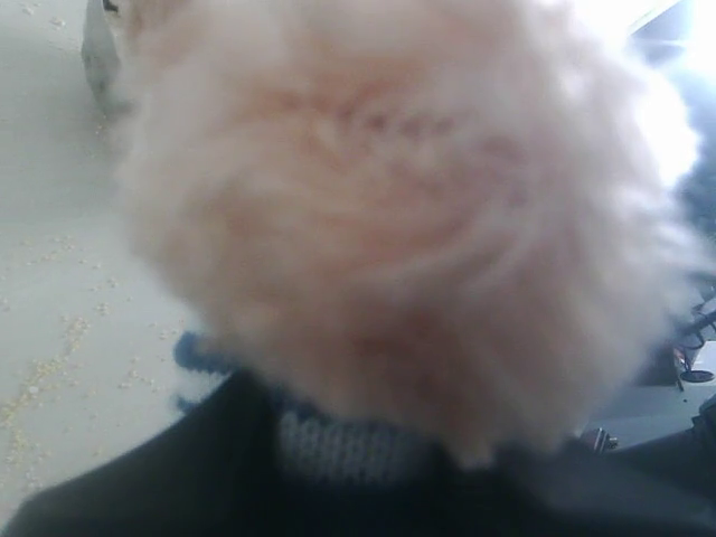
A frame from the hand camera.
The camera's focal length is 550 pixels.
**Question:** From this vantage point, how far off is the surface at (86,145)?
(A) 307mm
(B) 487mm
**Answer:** (A) 307mm

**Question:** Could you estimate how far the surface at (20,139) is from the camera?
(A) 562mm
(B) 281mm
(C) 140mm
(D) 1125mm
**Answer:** (B) 281mm

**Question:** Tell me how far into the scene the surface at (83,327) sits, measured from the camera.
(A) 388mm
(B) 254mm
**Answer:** (B) 254mm

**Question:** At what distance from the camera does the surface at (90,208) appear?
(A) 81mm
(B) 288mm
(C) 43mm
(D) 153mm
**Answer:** (B) 288mm

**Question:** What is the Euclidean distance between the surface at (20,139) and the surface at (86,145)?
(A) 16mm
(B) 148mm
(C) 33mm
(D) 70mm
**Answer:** (C) 33mm

